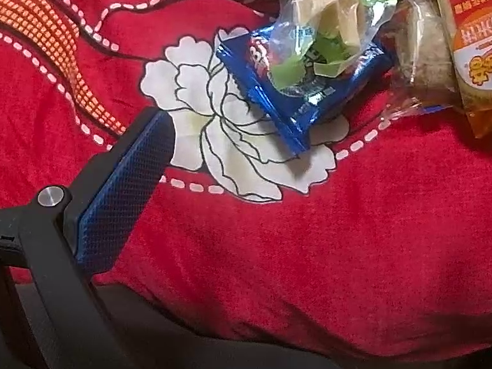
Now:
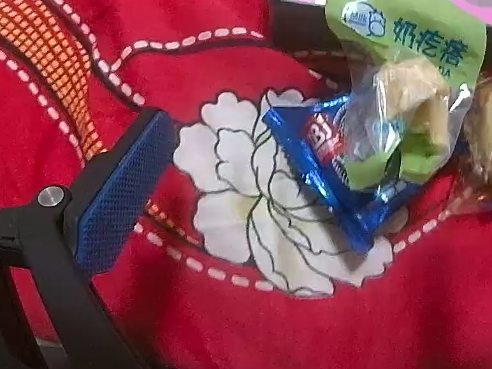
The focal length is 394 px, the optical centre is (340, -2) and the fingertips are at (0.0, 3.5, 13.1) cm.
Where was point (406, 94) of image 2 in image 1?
[315, 3]
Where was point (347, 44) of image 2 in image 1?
out of view
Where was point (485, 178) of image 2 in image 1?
[412, 80]
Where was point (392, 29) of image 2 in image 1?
out of view
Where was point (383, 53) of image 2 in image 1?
out of view
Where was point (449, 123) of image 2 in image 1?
[360, 27]
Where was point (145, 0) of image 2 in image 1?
out of view
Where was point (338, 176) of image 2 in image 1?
[272, 86]
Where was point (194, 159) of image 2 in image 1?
[156, 86]
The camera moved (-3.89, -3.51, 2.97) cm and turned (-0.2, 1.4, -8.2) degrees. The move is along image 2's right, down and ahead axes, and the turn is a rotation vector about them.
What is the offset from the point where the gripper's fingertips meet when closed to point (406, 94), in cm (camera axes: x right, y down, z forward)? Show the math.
Match in image 1: (315, 3)
Lens distortion: small
Corrected for the turn = (315, 3) rotated by (0.2, -1.4, 8.2) degrees = (305, -3)
Shift in x = 305 − 406 = -101 px
Pixels from centre = 305 − 340 = -35 px
Depth = (focal length × move right − pixels from centre × move ahead) / shift = (394 × (-3.89) − (-35) × 2.97) / (-101) = (-1532.66 − (-103.95)) / (-101) = -1428.71 / (-101) = 14.1 cm
Right of the camera ≈ 2.5 cm
Down from the camera ≈ 3.6 cm
Offset = (right, down, depth) − fingertips = (2.5, 3.6, 14.1) − (0.0, 3.5, 13.1) = (2.5, 0.1, 1.0) cm
Between the fingers? maybe
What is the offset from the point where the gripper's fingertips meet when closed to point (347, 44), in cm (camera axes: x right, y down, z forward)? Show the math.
Match in image 1: out of view, so can't triangulate
Estimated depth ≈ 16.1 cm
Right of the camera = (x − centre x) × depth / focal length = (347 − 340) × 16.1 / 394 = 0.3 cm
Down from the camera = (y − centre y) × depth / focal length = (44 − (-2)) × 16.1 / 394 = 1.9 cm
Offset = (right, down, depth) − fingertips = (0.3, 1.9, 16.1) − (0.0, 3.5, 13.1) = (0.3, -1.6, 3.0) cm
Between the fingers? no
